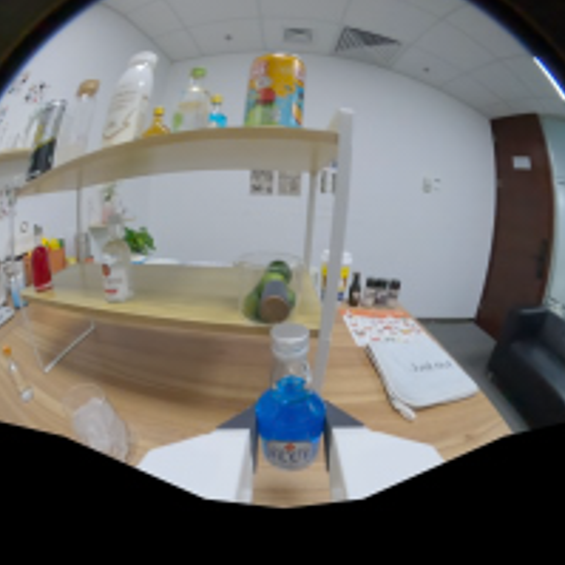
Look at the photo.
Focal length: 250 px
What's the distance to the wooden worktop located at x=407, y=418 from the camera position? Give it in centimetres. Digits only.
29

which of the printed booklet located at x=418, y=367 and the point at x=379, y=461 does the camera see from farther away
printed booklet located at x=418, y=367

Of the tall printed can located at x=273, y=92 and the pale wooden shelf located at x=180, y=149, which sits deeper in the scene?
pale wooden shelf

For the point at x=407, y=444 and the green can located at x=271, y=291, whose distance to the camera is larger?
green can located at x=271, y=291

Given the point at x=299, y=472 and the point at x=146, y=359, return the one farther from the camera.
point at x=146, y=359

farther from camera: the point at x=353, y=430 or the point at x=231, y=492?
point at x=353, y=430

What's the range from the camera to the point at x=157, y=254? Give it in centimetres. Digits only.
208

